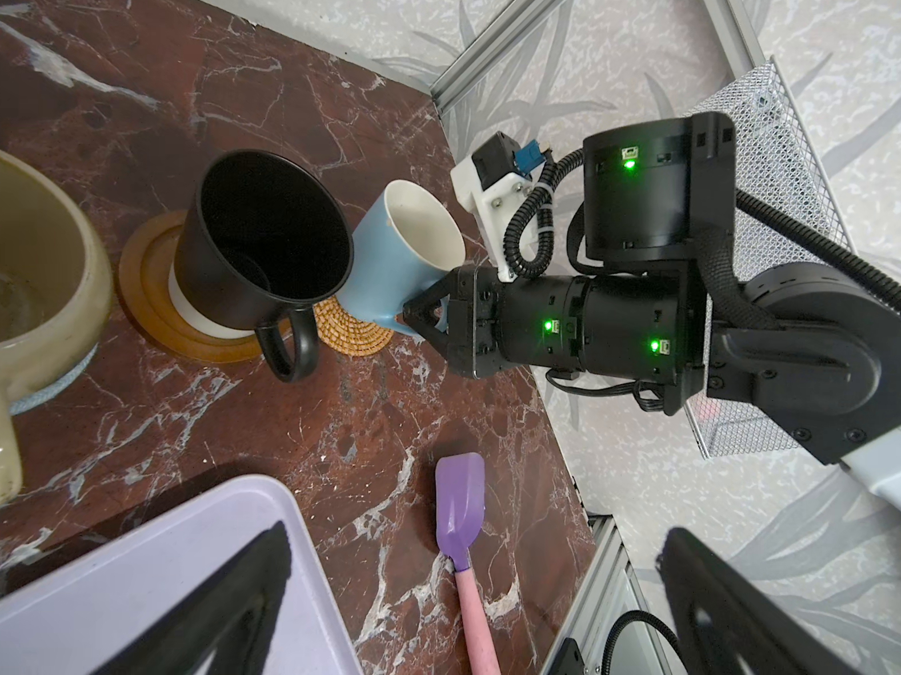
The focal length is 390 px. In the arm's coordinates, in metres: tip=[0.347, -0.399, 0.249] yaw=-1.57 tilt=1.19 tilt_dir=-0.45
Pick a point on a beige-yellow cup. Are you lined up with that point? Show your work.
Beige-yellow cup: pixel (20, 285)
Where the gripper would land if lowered vertically: (181, 564)
Gap right in the image ≈ -0.116 m
Gap up in the image ≈ 0.119 m
Image right, in the arm's axes = (cos(yaw), sin(yaw)) = (cos(-1.57), sin(-1.57)) = (0.001, -1.000)
Image up, in the arm's axes = (-sin(yaw), cos(yaw)) = (1.000, 0.001)
Move = gap right * image right + gap up * image up = -0.116 * (0.001, -1.000) + 0.119 * (1.000, 0.001) = (0.119, 0.116) m
Goal = tip + move = (0.347, -0.399) + (0.119, 0.116) = (0.466, -0.283) m
Distance to move = sqrt(0.119^2 + 0.116^2) = 0.166 m
Lined up (within 0.02 m)? 0.166 >= 0.02, so no
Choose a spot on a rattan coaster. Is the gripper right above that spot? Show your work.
Rattan coaster: pixel (356, 338)
Where the gripper would land if lowered vertically: (181, 564)
Gap right in the image ≈ 0.084 m
Gap up in the image ≈ 0.174 m
Image right, in the arm's axes = (cos(yaw), sin(yaw)) = (cos(-1.57), sin(-1.57)) = (0.001, -1.000)
Image up, in the arm's axes = (-sin(yaw), cos(yaw)) = (1.000, 0.001)
Move = gap right * image right + gap up * image up = 0.084 * (0.001, -1.000) + 0.174 * (1.000, 0.001) = (0.174, -0.084) m
Goal = tip + move = (0.347, -0.399) + (0.174, -0.084) = (0.521, -0.483) m
Distance to move = sqrt(0.174^2 + (-0.084)^2) = 0.193 m
Lined up (within 0.02 m)? 0.193 >= 0.02, so no
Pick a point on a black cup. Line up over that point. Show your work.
Black cup: pixel (279, 228)
Where the gripper would land if lowered vertically: (181, 564)
Gap right in the image ≈ -0.021 m (as if seen from straight overhead; perspective puts the point's pixel right of the landing spot)
Gap up in the image ≈ 0.192 m
Image right, in the arm's axes = (cos(yaw), sin(yaw)) = (cos(-1.57), sin(-1.57)) = (0.001, -1.000)
Image up, in the arm's axes = (-sin(yaw), cos(yaw)) = (1.000, 0.001)
Move = gap right * image right + gap up * image up = -0.021 * (0.001, -1.000) + 0.192 * (1.000, 0.001) = (0.192, 0.021) m
Goal = tip + move = (0.347, -0.399) + (0.192, 0.021) = (0.539, -0.378) m
Distance to move = sqrt(0.192^2 + 0.021^2) = 0.193 m
Lined up before the move (within 0.02 m)? 0.193 >= 0.02, so no
